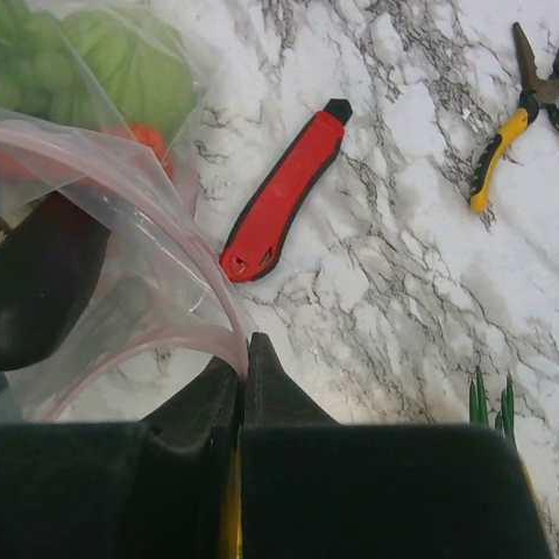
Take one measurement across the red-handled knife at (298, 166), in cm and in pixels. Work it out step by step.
Real size ≈ 15.6 cm
Endpoints: (234, 282), (336, 99)
Size in the image = √((336 - 234)² + (282 - 99)²) = 210 px
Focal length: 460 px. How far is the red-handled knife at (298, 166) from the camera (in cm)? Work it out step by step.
Distance = focal length · real size / size in the image = 460 · 15.6 / 210 = 34.2 cm
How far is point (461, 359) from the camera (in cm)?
34.3
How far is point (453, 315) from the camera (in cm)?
34.4
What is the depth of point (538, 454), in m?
0.34
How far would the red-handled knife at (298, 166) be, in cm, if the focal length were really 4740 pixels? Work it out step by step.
Distance = focal length · real size / size in the image = 4740 · 15.6 / 210 = 352.1 cm
